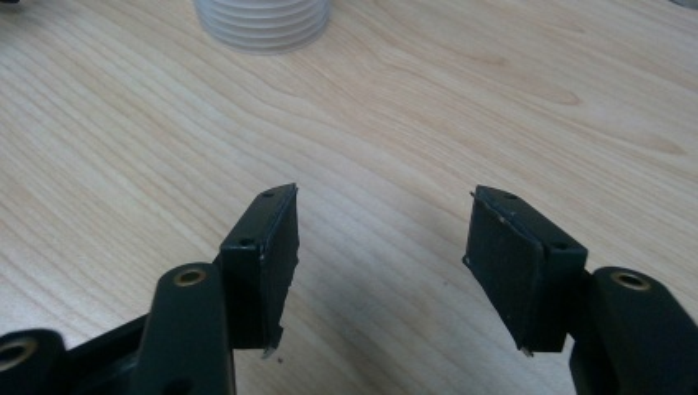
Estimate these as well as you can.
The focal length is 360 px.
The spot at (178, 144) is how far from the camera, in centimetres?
About 15 cm from the camera.
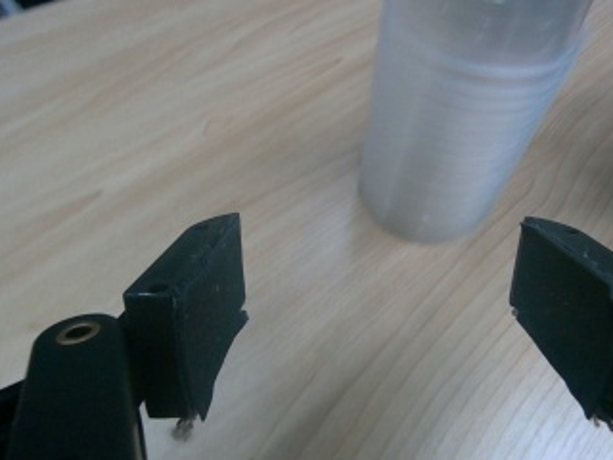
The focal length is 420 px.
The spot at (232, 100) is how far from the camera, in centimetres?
About 27 cm from the camera.
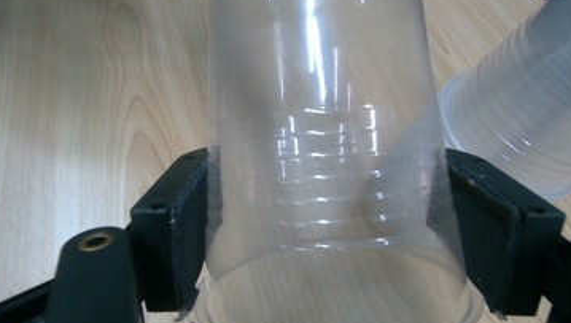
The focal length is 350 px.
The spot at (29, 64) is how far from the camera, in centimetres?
About 23 cm from the camera.
